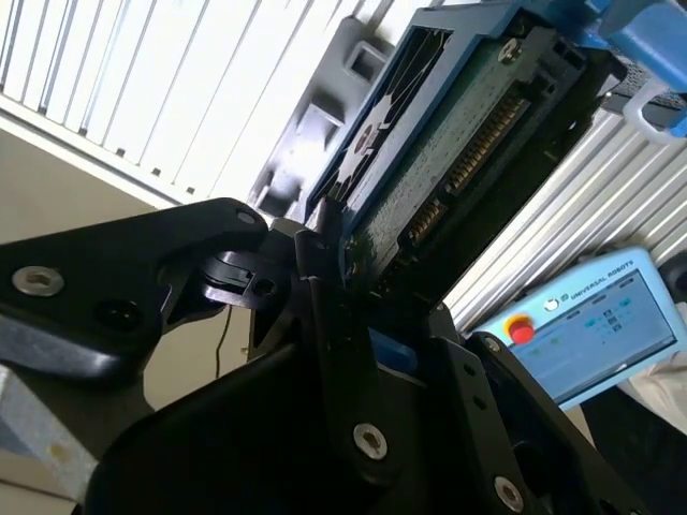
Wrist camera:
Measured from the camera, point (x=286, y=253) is 110 millimeters away.
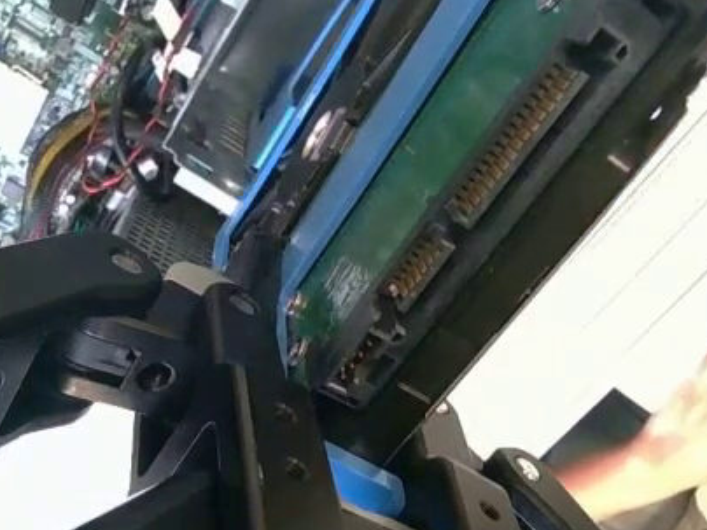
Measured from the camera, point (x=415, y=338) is 104 millimeters away.
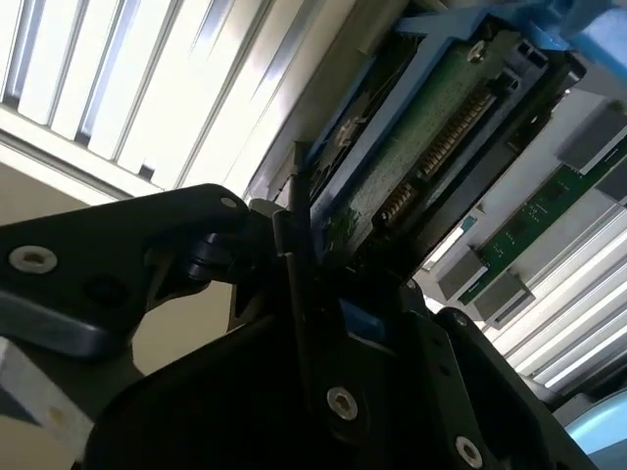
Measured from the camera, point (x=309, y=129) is 227 millimeters away.
